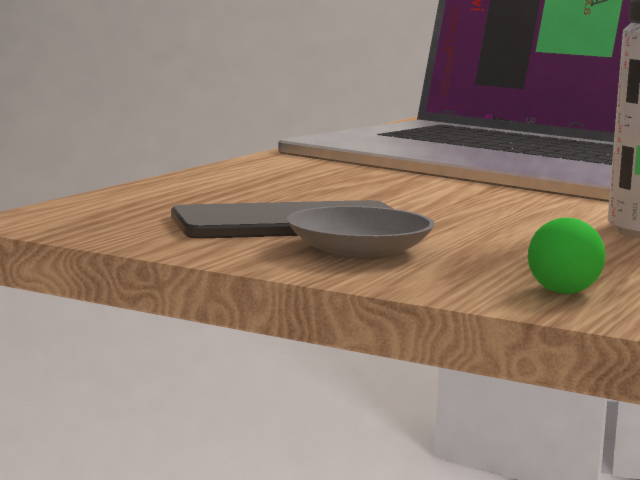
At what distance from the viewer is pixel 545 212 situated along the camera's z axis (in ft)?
2.825

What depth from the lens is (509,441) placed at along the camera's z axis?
6.960ft

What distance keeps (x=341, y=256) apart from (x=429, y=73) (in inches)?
23.51

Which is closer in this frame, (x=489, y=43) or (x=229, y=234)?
(x=229, y=234)

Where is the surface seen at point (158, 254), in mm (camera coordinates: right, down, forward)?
(-92, 8, 703)

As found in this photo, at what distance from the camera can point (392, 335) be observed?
2.035ft

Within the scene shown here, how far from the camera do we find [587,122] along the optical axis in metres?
1.161

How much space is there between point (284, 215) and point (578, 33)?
0.510 meters

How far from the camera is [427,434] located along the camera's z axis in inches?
91.52

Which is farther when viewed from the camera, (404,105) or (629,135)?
(404,105)

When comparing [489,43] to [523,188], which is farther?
[489,43]

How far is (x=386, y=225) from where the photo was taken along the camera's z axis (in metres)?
0.754

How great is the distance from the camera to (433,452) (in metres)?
2.239

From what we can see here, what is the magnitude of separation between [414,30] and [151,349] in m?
1.406

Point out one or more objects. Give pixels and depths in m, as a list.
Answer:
- laptop [505, 100]: 1.214 m

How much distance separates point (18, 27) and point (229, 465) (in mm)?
2224

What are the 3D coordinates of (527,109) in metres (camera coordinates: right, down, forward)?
(0.202, -0.127, 1.199)

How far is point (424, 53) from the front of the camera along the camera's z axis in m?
3.673
